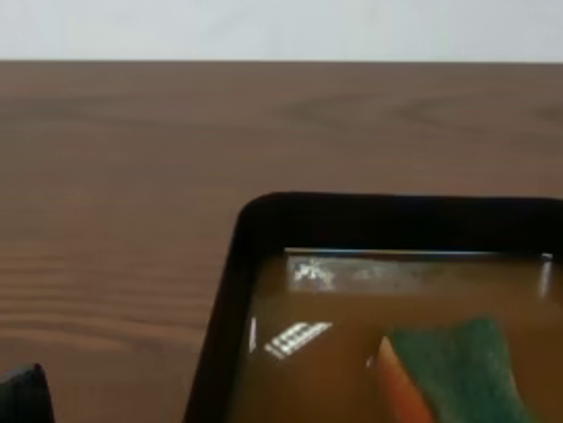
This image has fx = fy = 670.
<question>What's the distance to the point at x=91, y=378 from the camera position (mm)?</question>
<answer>315 millimetres</answer>
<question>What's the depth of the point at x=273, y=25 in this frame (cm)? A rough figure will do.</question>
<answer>57 centimetres</answer>
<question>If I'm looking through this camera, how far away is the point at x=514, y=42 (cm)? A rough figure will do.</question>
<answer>57 centimetres</answer>
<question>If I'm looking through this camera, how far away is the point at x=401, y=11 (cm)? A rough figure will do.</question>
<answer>56 centimetres</answer>
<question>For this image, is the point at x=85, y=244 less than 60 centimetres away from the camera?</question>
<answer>yes</answer>
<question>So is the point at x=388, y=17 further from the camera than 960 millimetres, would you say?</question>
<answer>no</answer>
